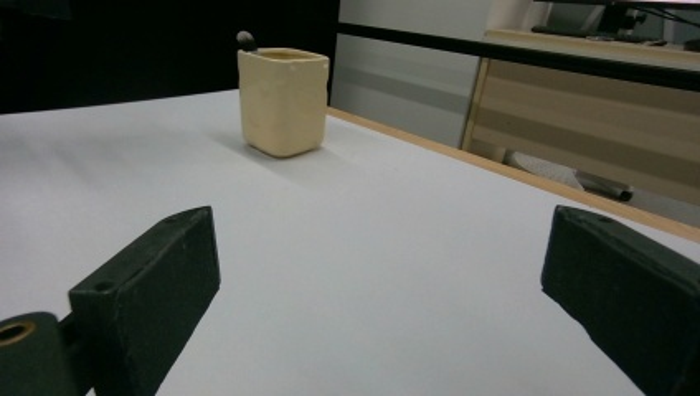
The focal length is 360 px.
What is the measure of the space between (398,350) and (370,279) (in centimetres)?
5.8

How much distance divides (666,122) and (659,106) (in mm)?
56

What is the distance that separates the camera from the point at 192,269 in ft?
0.260

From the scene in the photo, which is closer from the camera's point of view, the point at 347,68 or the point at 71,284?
the point at 71,284

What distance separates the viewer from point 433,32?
1445mm

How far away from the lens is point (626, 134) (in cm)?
117.9

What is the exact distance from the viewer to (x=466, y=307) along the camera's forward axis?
233 mm

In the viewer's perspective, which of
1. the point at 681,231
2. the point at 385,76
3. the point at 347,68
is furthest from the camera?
the point at 347,68

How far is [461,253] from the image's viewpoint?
285 mm

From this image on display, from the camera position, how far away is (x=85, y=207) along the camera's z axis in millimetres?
294

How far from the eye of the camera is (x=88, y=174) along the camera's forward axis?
0.343m

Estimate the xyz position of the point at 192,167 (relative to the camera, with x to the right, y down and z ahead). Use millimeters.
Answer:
(-165, -33, 379)

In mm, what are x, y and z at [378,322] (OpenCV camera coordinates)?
(18, 74, 215)

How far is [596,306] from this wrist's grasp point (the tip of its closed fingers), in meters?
0.059

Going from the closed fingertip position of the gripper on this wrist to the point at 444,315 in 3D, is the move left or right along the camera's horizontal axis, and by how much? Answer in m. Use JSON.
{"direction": "right", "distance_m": 0.052}

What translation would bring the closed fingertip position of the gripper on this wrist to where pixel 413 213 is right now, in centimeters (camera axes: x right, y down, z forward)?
(5.2, 0.5, 22.2)

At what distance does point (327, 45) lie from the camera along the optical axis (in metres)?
1.566

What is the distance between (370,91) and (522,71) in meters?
0.690

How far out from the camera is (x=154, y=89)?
106.7 centimetres

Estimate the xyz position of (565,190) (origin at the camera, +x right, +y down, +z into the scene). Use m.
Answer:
(0.267, -0.010, 0.438)

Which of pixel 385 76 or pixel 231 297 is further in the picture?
pixel 385 76

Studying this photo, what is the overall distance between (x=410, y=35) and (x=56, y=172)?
1164 millimetres

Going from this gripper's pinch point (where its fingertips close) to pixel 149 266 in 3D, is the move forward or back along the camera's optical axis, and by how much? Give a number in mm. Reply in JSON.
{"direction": "back", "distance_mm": 47}

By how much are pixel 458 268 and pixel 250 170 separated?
23.5 cm

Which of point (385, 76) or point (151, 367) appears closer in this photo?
point (151, 367)

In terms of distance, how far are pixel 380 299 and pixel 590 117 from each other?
1.338 m

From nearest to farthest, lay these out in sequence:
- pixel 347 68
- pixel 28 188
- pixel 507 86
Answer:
pixel 28 188
pixel 507 86
pixel 347 68
